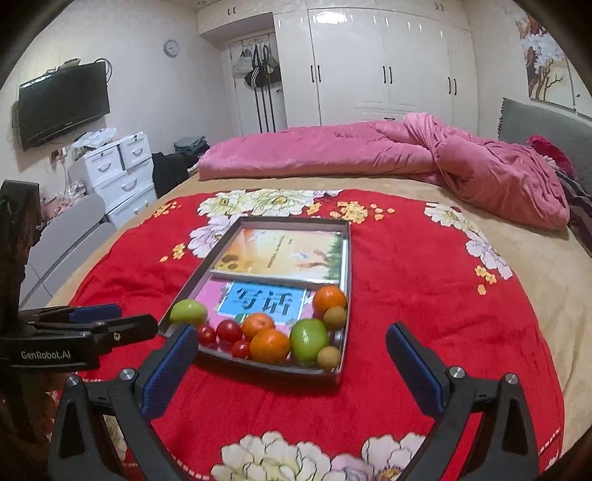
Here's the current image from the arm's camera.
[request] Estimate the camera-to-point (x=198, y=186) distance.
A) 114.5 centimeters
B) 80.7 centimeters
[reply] B)
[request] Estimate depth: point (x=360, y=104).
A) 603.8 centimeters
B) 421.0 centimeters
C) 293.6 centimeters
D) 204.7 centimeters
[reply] D)
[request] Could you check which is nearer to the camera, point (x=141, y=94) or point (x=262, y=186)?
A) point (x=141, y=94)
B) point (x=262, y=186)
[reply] B)
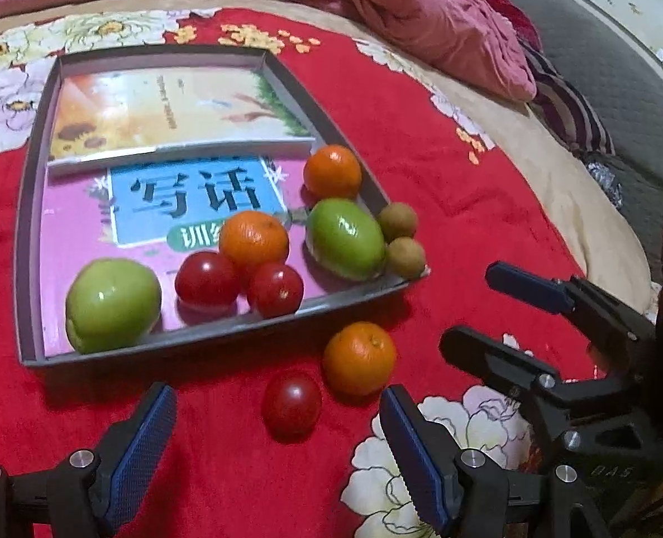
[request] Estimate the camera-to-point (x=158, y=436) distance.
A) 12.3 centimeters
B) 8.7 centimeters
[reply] B)
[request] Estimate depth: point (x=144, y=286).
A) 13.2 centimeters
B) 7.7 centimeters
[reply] A)
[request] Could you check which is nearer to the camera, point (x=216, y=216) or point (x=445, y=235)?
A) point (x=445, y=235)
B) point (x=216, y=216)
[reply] B)
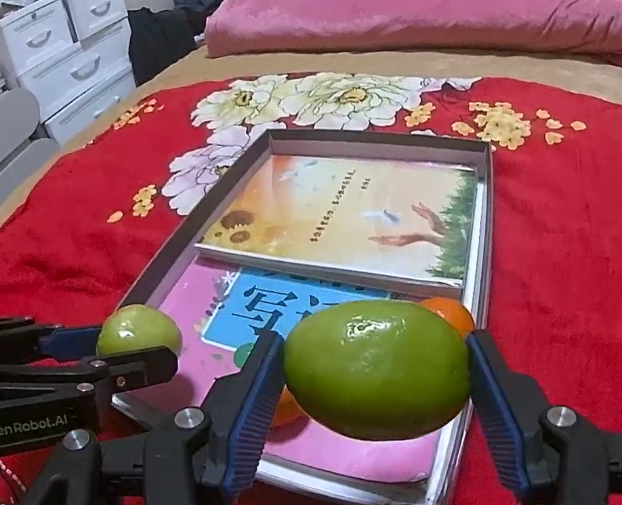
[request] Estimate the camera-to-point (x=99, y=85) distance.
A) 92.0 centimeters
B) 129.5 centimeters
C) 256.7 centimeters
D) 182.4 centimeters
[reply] B)
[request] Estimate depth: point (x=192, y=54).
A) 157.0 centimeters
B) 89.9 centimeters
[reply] B)
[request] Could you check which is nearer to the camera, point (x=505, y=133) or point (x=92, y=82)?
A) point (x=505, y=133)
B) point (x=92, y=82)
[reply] A)
